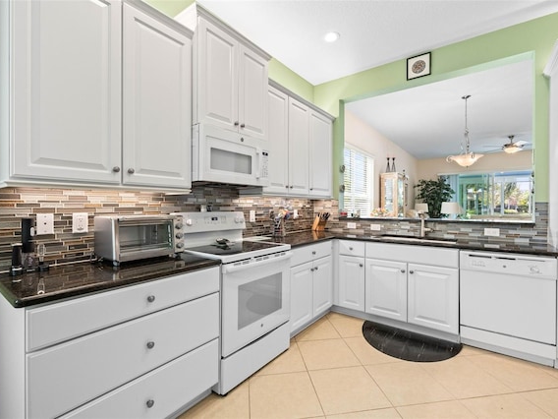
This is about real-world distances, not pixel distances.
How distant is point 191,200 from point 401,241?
2003 mm

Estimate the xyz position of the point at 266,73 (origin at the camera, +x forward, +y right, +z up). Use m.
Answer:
(2.53, -0.11, 1.20)

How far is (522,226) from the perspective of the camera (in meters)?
2.57

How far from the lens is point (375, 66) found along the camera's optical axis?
340 cm

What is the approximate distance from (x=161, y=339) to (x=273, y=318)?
0.93 meters

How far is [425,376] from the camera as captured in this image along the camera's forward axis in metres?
2.05

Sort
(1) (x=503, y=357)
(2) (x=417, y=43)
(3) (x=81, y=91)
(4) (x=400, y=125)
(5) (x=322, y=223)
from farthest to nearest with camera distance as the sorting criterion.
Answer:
(4) (x=400, y=125) → (5) (x=322, y=223) → (2) (x=417, y=43) → (1) (x=503, y=357) → (3) (x=81, y=91)

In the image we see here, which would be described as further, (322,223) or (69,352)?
(322,223)

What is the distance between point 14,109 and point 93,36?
0.55 m

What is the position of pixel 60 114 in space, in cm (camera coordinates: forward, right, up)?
(140, -106, 46)

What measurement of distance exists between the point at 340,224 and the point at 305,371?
200 centimetres

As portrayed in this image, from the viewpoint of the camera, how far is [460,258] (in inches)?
96.5

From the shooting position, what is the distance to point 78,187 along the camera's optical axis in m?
1.50

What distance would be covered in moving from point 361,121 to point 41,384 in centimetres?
531

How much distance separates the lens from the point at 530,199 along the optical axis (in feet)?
8.54

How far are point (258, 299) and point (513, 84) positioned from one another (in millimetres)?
4406

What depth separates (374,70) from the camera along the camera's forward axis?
135 inches

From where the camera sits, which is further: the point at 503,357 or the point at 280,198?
the point at 280,198

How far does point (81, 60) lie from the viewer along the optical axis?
1.47 m

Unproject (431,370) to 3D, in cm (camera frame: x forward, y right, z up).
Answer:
(212, 114, -120)

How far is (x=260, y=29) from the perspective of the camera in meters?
2.70

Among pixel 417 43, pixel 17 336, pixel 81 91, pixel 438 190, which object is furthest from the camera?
pixel 438 190

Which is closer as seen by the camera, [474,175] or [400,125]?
[400,125]
